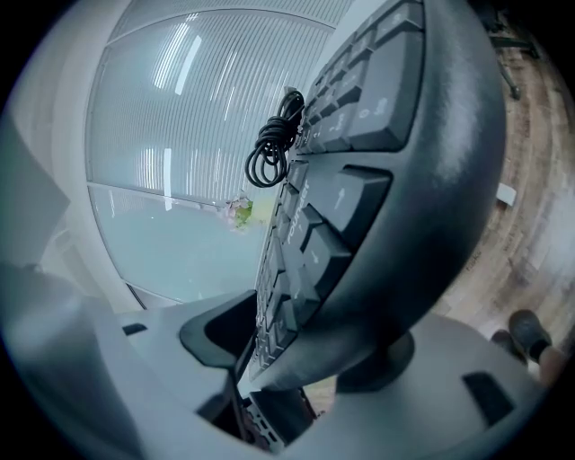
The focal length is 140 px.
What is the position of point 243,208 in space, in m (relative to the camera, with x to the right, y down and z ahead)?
(-0.159, -0.064, 0.447)

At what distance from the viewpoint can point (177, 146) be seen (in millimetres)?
476

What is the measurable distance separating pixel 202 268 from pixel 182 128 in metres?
0.843

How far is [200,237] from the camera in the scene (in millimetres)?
719

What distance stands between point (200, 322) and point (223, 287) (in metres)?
1.051

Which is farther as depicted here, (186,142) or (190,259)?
(190,259)

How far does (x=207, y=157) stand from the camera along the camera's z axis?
1.743ft

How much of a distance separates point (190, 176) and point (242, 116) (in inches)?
14.74

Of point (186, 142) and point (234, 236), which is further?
point (234, 236)

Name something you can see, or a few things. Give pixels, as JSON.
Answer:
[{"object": "keyboard", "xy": [377, 180]}]

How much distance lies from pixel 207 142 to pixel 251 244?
1.920ft

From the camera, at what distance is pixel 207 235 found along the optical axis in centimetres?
72.0

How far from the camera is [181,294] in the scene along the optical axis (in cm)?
92.7

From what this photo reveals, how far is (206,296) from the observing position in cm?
95.5

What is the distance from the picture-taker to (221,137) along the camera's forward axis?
1.645 ft

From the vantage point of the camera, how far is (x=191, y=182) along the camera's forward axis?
0.573m

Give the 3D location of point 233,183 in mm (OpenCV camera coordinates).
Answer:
(-279, -213, 612)
